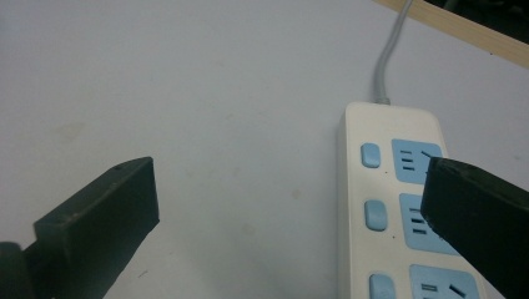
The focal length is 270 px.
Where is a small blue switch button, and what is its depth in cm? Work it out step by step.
Position in the image: (376, 212)
Opposite edges: (376, 199), (376, 231)
Apparent span = 231 - 199 = 32 px
Physical span: about 1.9 cm
Distance = focal length * physical span / apparent span = 270 * 1.9 / 32 = 16.0 cm
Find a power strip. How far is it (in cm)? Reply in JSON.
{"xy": [399, 263], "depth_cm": 14.6}
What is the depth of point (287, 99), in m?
0.252
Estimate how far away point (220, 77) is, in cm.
26.5
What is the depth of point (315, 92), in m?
0.258
